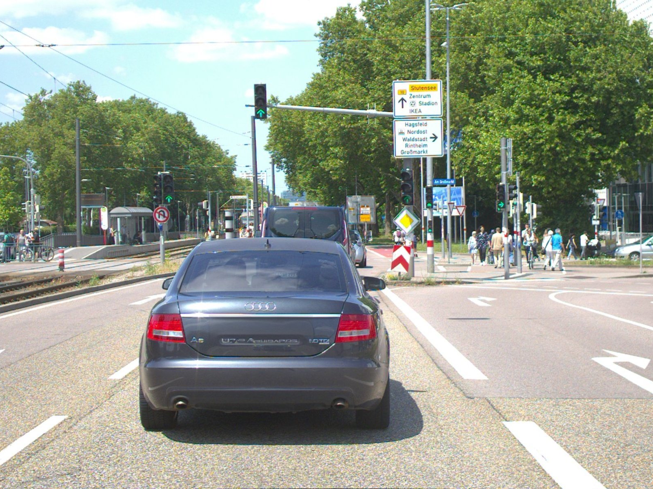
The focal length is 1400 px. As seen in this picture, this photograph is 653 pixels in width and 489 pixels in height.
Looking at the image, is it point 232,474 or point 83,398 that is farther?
point 83,398

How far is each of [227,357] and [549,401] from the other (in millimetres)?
3996

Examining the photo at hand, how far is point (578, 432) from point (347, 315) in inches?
88.0

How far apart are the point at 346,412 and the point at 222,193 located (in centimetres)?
6472

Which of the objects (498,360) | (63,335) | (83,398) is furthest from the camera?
(63,335)

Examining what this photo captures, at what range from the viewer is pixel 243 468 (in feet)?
28.9

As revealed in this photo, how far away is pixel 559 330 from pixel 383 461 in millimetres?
12025

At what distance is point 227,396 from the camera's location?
9204mm

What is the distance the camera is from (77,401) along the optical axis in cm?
1211

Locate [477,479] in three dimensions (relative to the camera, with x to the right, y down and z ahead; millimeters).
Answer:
(943, 1453, 8714)

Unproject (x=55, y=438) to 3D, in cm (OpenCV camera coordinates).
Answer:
(-193, 137, 995)

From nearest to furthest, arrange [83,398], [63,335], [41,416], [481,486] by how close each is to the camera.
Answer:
[481,486], [41,416], [83,398], [63,335]

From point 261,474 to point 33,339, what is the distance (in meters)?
10.8

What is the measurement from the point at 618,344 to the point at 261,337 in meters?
9.96

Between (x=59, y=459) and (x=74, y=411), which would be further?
(x=74, y=411)

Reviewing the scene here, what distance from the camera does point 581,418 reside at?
36.9 ft

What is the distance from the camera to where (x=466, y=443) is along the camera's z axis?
9876 millimetres

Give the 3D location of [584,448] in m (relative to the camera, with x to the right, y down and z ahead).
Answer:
(1.80, 1.41, 9.73)

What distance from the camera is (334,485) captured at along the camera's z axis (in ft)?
26.9

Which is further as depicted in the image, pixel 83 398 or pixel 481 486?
pixel 83 398

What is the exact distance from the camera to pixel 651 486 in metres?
8.25

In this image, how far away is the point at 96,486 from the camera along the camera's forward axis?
823cm

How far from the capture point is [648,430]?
10660 mm
